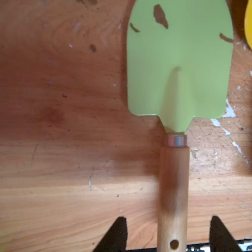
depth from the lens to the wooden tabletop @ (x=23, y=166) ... 5.9 inches
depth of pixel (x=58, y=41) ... 5.1 inches
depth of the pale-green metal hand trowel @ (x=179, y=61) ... 4.8 inches
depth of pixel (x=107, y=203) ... 5.9 inches
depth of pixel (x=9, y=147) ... 5.8 inches
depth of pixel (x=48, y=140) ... 5.6 inches
